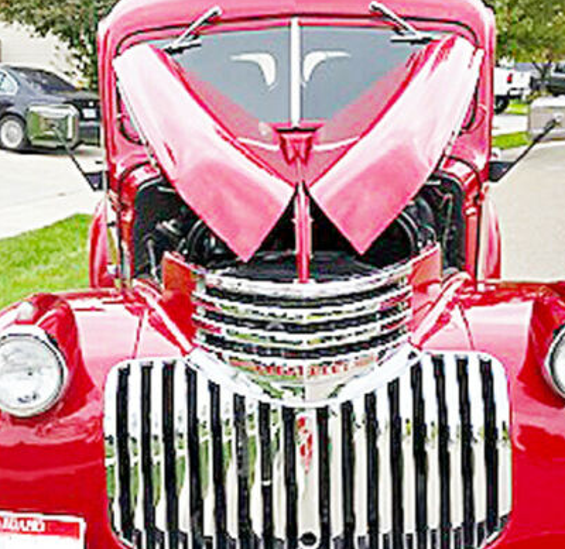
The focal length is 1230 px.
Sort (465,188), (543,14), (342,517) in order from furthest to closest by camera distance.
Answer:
(543,14)
(465,188)
(342,517)

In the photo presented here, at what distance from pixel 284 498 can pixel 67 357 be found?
67 centimetres

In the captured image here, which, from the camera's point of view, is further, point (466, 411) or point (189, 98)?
point (189, 98)

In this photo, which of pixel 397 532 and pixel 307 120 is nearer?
pixel 397 532

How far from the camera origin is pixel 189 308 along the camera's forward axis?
129 inches

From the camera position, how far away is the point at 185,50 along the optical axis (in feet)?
14.6

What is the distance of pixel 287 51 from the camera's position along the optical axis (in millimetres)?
4315

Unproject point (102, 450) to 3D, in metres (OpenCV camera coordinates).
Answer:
(-0.43, 0.43, 2.96)

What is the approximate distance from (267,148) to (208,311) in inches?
30.8

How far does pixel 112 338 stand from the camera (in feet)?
10.5

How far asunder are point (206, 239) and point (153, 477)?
101 cm

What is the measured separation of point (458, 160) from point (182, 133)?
1310mm

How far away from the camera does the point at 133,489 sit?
2.93 metres

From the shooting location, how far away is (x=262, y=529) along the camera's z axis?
2899 mm

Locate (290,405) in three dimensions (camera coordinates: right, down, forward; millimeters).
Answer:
(18, 308, 2878)

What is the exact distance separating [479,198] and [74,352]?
207cm

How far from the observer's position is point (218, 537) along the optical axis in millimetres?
2921

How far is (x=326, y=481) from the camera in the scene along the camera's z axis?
2.87 m

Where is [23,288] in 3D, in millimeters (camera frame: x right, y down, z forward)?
(-1816, 100, 8642)

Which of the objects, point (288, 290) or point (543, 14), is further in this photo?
point (543, 14)

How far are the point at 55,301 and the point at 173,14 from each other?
1.61 metres

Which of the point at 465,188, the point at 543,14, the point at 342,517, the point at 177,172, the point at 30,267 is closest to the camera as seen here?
the point at 342,517

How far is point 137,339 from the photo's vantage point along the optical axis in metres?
3.18
